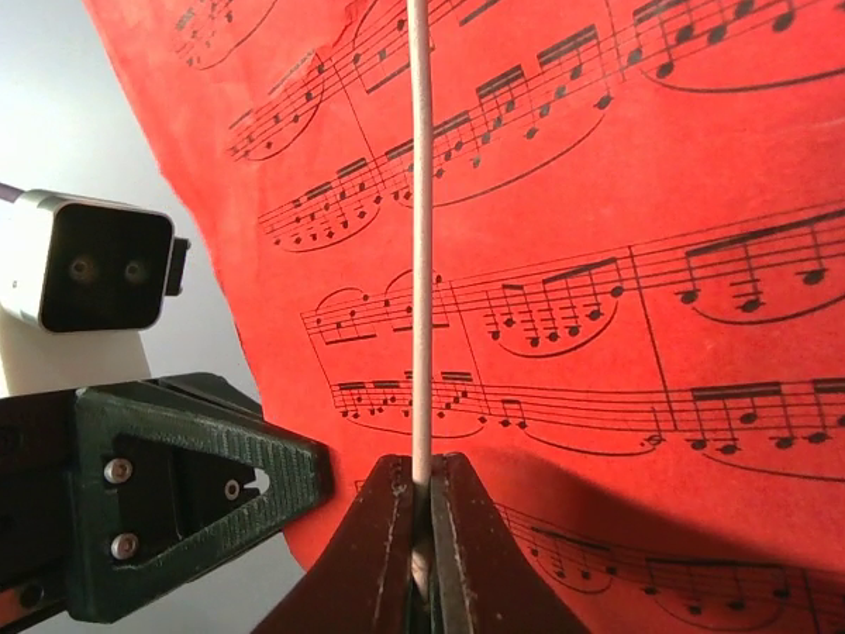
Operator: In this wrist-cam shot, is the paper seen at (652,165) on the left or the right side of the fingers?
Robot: The paper seen at (652,165)? right.
